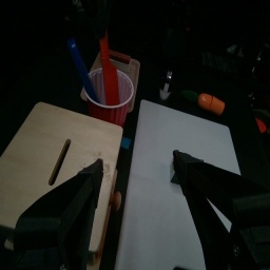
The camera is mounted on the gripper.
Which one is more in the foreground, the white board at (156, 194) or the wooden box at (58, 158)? The wooden box is in front.
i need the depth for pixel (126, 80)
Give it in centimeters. Pixel (126, 80) sits about 35.5 centimeters away.
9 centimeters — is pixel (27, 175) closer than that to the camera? no
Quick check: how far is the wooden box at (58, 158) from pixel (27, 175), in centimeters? Looks like 3.9 centimeters.
